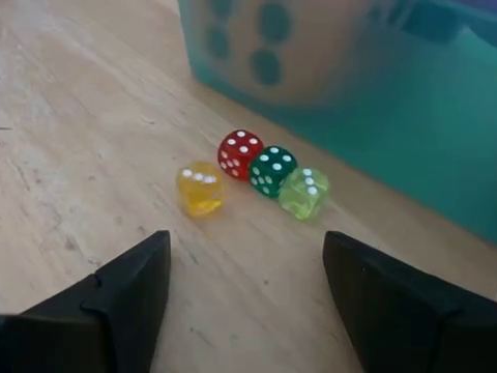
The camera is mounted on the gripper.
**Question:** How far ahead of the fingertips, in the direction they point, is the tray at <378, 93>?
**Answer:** 0.021 m

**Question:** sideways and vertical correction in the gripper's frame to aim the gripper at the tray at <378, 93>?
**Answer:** right by 0.044 m / up by 0.046 m

